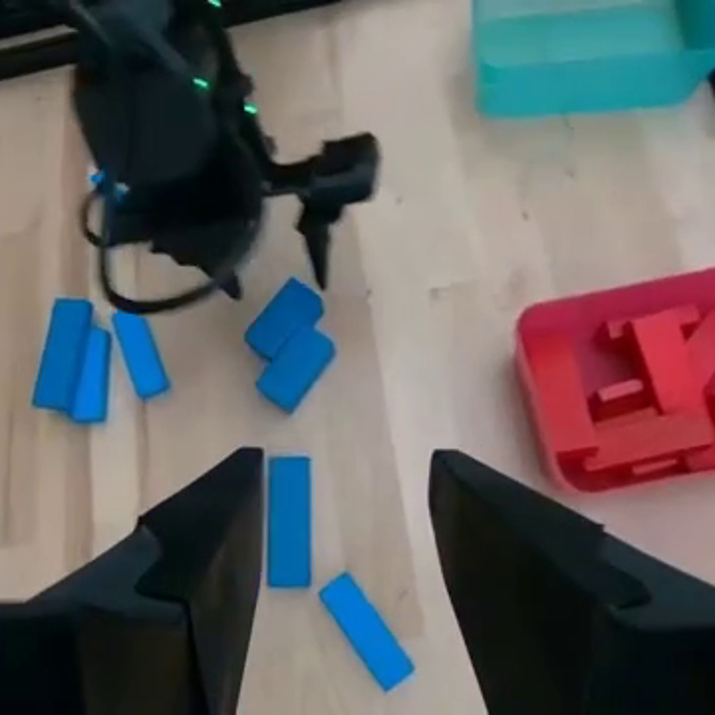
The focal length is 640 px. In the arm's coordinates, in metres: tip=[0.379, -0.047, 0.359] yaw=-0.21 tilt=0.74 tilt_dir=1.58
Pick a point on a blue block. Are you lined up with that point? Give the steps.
Blue block: pixel (374, 642)
Where the gripper would land, going straight down: (414, 567)
Error right in the picture ≈ -0.029 m
Error up in the picture ≈ -0.047 m
Picture right, in the arm's axes = (cos(yaw), sin(yaw)) = (cos(-0.21), sin(-0.21)) = (0.978, -0.208)
Picture up, in the arm's axes = (-sin(yaw), cos(yaw)) = (0.208, 0.978)
Move = error right * picture right + error up * picture up = -0.029 * (0.978, -0.208) + (-0.047) * (0.208, 0.978) = (-0.038, -0.040) m
Goal = tip + move = (0.379, -0.047) + (-0.038, -0.040) = (0.341, -0.087) m
Length of the move = sqrt((-0.038)^2 + (-0.040)^2) = 0.055 m
Lined up (within 0.02 m)? 0.055 >= 0.02, so no
